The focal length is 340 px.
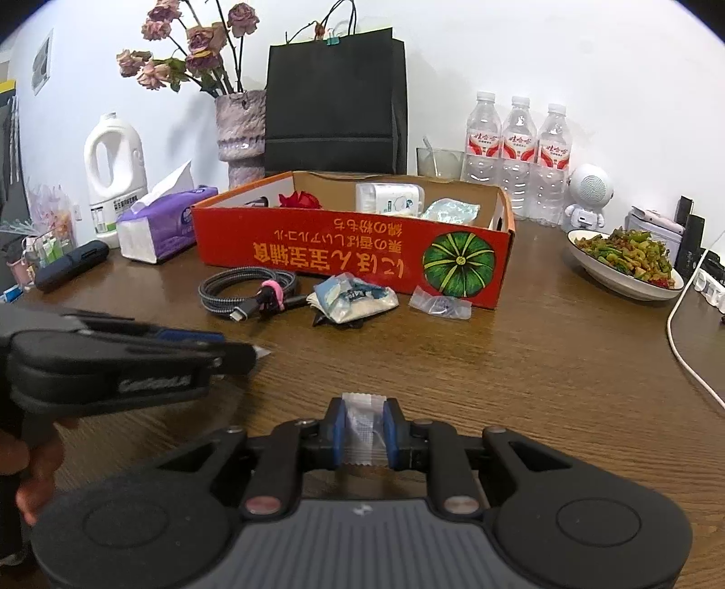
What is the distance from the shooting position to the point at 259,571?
0.038m

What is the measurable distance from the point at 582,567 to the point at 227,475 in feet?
0.246

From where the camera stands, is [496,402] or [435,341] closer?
[496,402]

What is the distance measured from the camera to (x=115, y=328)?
0.158 metres

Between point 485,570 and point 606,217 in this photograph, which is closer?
point 485,570

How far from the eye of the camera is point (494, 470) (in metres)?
0.077

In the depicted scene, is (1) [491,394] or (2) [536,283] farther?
(2) [536,283]

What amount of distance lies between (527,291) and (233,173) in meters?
0.626

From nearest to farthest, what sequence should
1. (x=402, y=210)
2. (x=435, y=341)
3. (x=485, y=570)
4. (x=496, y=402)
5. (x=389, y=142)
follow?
(x=485, y=570) < (x=496, y=402) < (x=435, y=341) < (x=402, y=210) < (x=389, y=142)

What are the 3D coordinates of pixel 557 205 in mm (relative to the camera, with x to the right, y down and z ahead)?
(343, -214, 498)

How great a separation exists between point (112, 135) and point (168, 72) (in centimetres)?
20.0

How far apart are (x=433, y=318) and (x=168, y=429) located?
0.682 ft

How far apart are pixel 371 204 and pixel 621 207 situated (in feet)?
1.635

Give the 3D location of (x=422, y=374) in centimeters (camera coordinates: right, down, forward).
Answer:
(3.7, 3.1, 21.2)

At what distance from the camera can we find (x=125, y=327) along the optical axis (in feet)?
0.523

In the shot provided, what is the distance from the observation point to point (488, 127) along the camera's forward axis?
47.5cm

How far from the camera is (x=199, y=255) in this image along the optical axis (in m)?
0.393

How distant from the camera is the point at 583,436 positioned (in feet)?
0.530

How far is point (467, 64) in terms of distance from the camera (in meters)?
0.456

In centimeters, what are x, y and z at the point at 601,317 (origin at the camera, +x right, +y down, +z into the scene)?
(23.2, -0.8, 26.9)

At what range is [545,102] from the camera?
44.1cm

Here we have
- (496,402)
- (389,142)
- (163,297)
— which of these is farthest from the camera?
(389,142)

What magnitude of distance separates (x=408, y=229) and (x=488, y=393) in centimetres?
14.1
